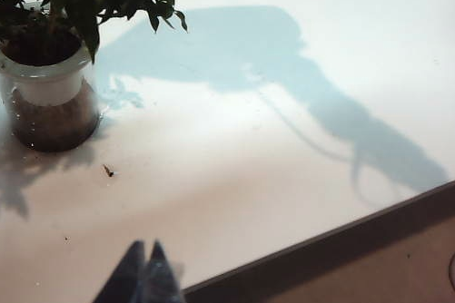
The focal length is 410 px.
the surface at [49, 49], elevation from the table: 0.14 m
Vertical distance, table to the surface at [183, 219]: 0.00 m
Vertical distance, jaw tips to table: 0.33 m
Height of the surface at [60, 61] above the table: 0.13 m
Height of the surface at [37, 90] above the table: 0.10 m
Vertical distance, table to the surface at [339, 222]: 0.00 m
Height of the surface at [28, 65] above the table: 0.14 m
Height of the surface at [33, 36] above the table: 0.15 m
